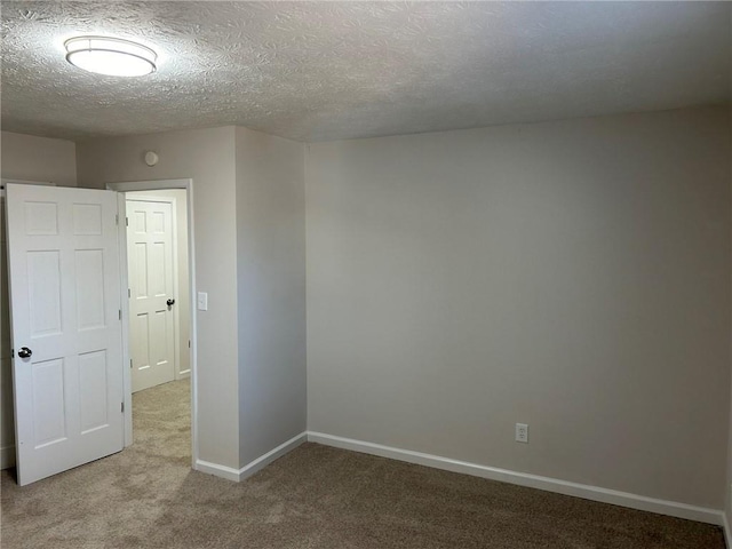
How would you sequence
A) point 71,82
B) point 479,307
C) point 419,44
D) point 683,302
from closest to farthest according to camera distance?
point 419,44 < point 71,82 < point 683,302 < point 479,307

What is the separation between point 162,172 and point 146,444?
6.92 feet

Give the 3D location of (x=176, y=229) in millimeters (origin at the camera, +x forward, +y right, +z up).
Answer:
(5871, -2139, 510)

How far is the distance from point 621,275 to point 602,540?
4.80 ft

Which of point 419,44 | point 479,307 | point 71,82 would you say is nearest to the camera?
point 419,44

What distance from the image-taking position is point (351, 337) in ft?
12.9

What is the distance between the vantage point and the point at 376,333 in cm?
382

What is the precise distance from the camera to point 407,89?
250 centimetres

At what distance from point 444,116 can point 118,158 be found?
7.91 feet

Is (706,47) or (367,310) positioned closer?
(706,47)

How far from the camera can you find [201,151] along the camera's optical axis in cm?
344

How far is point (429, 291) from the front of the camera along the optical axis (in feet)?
11.8

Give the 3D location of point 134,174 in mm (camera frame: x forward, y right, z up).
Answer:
(3762, -1677, 724)

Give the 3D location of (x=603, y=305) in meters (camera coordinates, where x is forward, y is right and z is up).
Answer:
(3.11, 1.42, -0.19)

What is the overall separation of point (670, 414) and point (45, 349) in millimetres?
3935

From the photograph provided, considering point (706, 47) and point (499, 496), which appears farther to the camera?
point (499, 496)

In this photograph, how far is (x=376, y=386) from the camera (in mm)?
3857

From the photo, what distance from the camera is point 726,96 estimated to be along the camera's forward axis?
2.64 m

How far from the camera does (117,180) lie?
12.6ft

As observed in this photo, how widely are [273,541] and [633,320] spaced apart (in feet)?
7.78

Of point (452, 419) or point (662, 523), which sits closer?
point (662, 523)

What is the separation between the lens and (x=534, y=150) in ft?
10.6

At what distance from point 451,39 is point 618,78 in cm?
96
